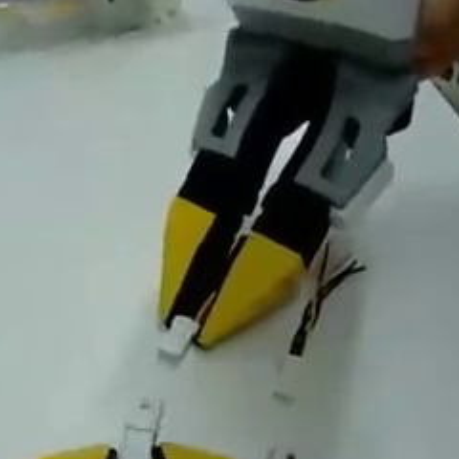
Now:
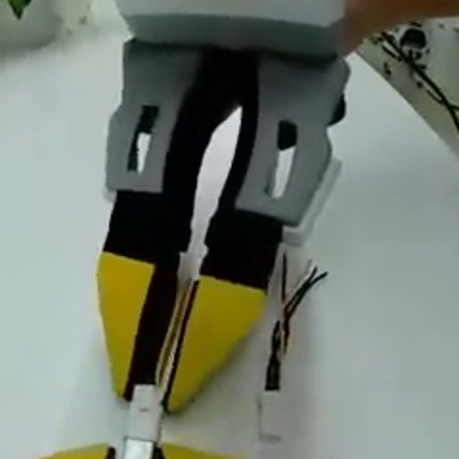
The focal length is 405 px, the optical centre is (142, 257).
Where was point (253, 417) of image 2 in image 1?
[273, 375]
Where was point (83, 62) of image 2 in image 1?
[168, 51]
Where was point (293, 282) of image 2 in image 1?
[331, 268]
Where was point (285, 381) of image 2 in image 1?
[309, 351]
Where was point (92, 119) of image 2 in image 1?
[170, 107]
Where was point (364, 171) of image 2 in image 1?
[422, 192]
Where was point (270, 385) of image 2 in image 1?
[294, 351]
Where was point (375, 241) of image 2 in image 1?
[417, 250]
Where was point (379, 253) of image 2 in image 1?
[418, 260]
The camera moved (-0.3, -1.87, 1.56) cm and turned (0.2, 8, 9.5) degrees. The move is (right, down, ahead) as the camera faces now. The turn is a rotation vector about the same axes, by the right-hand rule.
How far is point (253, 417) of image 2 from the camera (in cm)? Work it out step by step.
Same point in image 1: (273, 375)
Lens distortion: too large to triangulate
Estimated depth ≈ 13.4 cm
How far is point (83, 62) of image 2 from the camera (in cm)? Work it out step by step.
Same point in image 1: (168, 51)
Lens distortion: too large to triangulate
Estimated depth ≈ 48.6 cm
